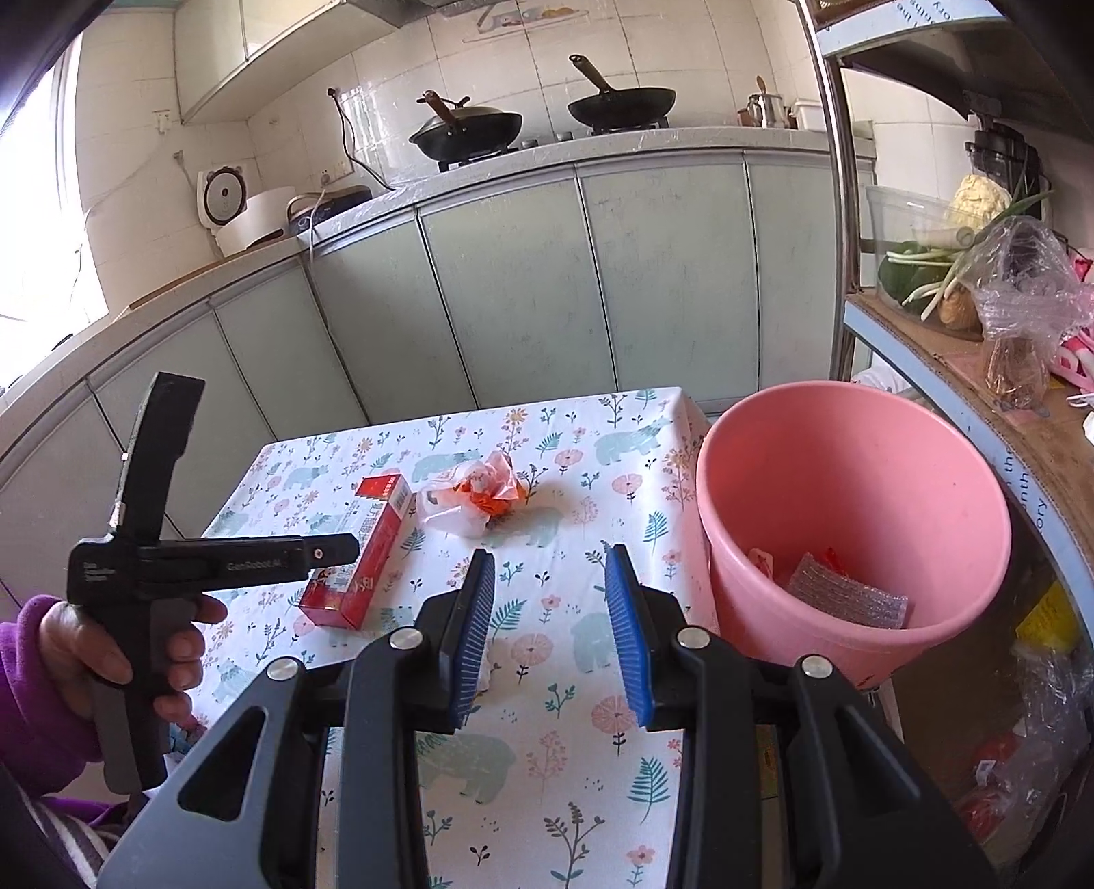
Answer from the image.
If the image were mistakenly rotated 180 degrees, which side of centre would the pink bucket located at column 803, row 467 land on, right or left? Left.
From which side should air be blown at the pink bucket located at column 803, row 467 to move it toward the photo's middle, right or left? Right.
